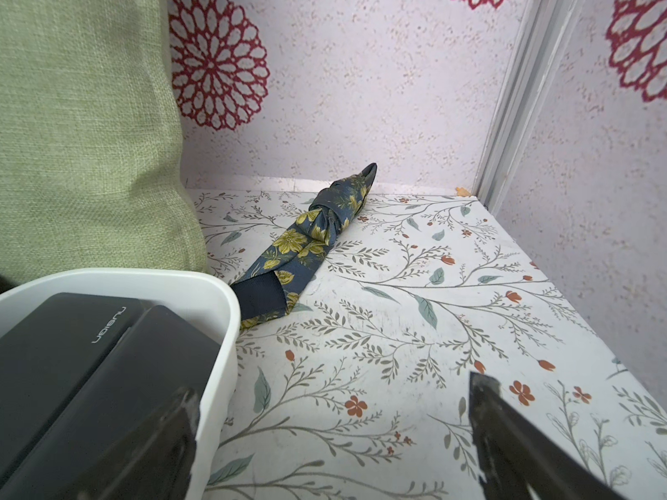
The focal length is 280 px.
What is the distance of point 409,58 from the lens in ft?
1.350

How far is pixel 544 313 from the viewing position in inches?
10.84

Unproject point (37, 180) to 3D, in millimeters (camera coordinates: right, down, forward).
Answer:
(-188, -41, 177)

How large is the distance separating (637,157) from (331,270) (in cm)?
32.7

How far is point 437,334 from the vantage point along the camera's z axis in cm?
25.4

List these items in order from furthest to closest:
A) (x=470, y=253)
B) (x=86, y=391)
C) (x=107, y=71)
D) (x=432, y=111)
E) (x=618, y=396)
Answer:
1. (x=432, y=111)
2. (x=470, y=253)
3. (x=618, y=396)
4. (x=107, y=71)
5. (x=86, y=391)

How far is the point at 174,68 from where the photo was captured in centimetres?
41.1

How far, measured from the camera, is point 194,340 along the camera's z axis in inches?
7.28

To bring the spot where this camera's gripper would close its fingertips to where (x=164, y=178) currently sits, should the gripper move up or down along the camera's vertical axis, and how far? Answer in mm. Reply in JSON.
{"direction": "up", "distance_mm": 99}

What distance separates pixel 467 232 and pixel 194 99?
448mm

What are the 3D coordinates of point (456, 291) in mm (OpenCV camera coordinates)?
(130, 41, 295)

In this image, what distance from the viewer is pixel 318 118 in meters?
0.452

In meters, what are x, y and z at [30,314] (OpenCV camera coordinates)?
(-0.199, 0.040, 0.184)

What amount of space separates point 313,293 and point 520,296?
21.6 centimetres

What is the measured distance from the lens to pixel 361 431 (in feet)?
0.624

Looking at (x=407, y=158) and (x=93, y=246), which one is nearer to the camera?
(x=93, y=246)

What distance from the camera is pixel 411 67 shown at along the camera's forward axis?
0.417 meters

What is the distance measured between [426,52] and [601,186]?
28.0cm

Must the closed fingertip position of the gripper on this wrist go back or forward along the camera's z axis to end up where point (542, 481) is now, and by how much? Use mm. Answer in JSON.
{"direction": "back", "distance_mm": 33}

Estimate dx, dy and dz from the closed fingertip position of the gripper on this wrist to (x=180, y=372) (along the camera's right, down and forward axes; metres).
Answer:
(-0.095, 0.021, 0.076)

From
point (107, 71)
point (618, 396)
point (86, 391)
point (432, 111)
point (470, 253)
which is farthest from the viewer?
point (432, 111)

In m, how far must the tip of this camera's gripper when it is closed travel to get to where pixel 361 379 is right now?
0.131

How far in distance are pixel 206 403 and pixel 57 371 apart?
0.292ft

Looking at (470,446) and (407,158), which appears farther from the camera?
(407,158)

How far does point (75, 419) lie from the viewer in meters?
0.130

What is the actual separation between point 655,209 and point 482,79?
10.93 inches

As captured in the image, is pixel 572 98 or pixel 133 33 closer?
pixel 133 33
